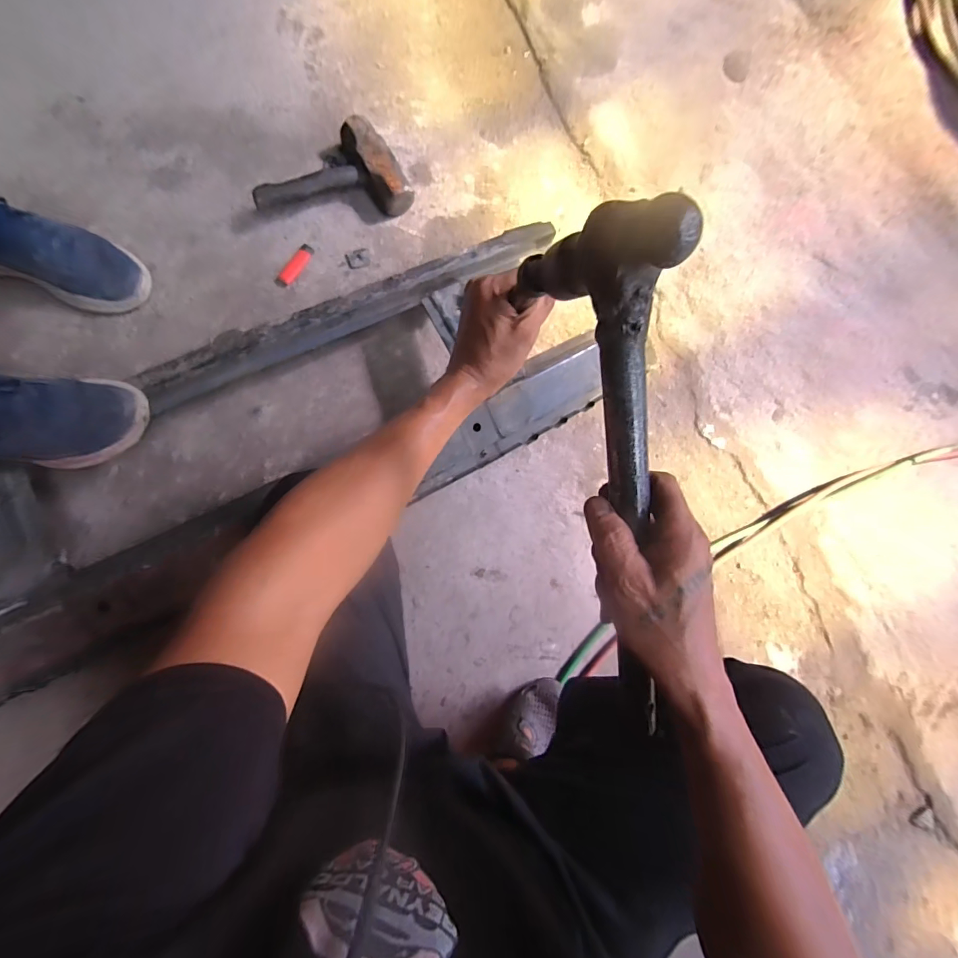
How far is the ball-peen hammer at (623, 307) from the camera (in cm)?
28.8
